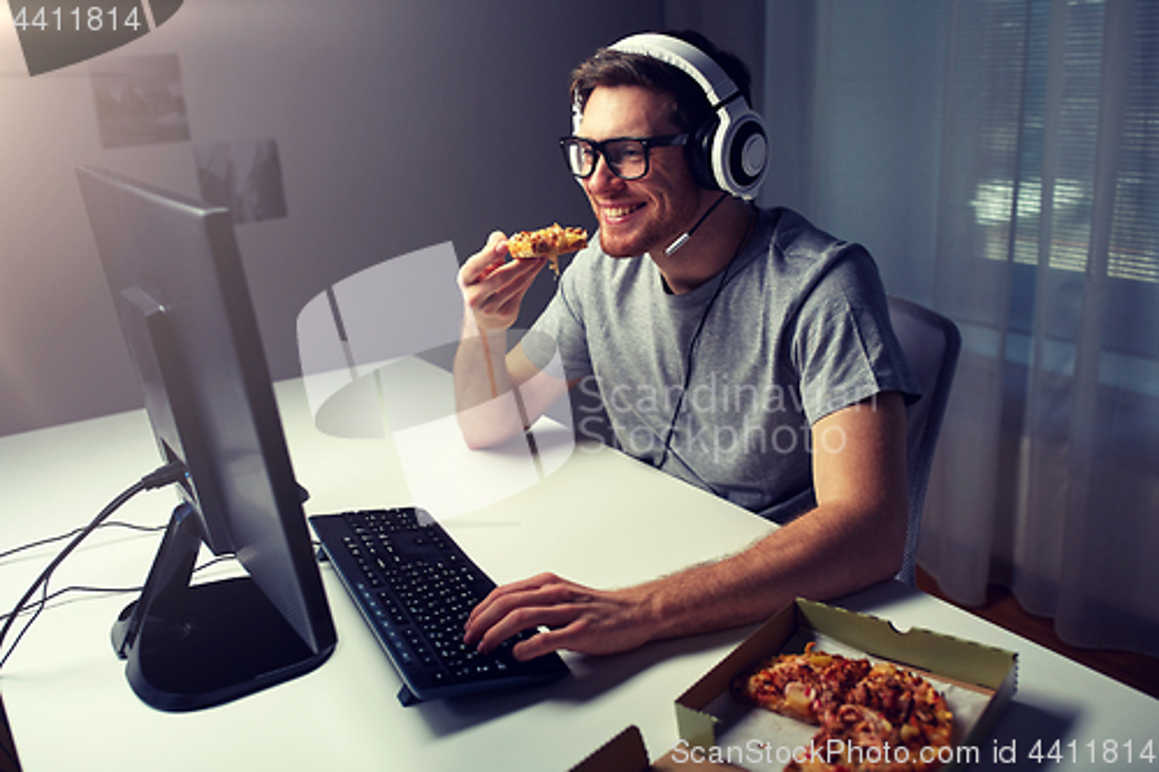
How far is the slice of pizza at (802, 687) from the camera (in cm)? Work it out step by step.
Edge pixels: (733, 690), (871, 664)
Real size ≈ 12.7 cm
Apparent size = sqrt((871 - 733)^2 + (690 - 664)^2) = 140 px
Focal length ≈ 860 px
Distance = focal length * real size / apparent size = 860 * 12.7 / 140 = 78.0 cm
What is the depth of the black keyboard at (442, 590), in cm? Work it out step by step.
Edge pixels: (309, 517), (566, 673)
Real size ≈ 34.9 cm
Apparent size = sqrt((566 - 309)^2 + (673 - 517)^2) = 301 px
Distance = focal length * real size / apparent size = 860 * 34.9 / 301 = 99.7 cm
